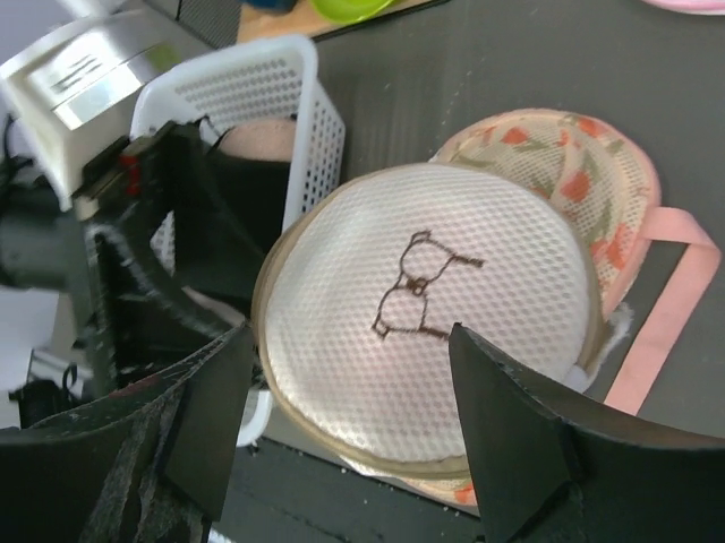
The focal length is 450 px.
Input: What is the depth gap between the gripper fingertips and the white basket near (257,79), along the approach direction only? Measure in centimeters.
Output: 34.5
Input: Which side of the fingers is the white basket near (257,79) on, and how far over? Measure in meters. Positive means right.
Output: -0.098
